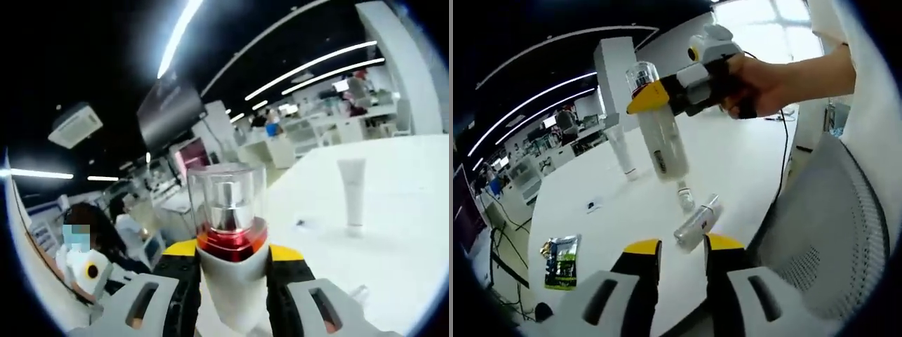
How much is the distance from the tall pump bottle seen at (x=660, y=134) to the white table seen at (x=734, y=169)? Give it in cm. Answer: Around 31.0 centimeters
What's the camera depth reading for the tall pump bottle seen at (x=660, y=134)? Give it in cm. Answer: Around 16.6 centimeters
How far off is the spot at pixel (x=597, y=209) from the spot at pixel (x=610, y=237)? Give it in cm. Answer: Around 12.7 centimeters
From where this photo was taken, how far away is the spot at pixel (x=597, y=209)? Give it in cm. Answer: Around 36.7 centimeters
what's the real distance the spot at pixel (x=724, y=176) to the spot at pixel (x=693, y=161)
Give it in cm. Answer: Around 14.4 centimeters
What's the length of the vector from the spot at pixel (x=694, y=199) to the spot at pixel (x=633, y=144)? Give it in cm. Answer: Around 58.4 centimeters
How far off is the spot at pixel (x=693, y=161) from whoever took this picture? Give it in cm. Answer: Around 50.3 centimeters
